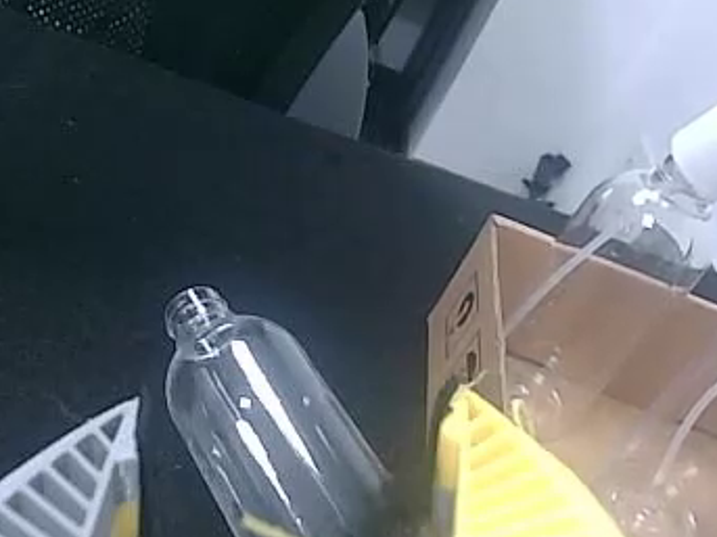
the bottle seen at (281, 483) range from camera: 22.6 cm
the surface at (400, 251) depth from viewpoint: 39.7 cm
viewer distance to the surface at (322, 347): 33.0 cm
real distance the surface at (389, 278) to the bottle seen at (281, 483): 16.3 cm
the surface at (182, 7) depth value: 45.8 cm
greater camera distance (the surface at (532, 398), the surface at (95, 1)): the surface at (95, 1)
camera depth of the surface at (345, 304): 35.5 cm
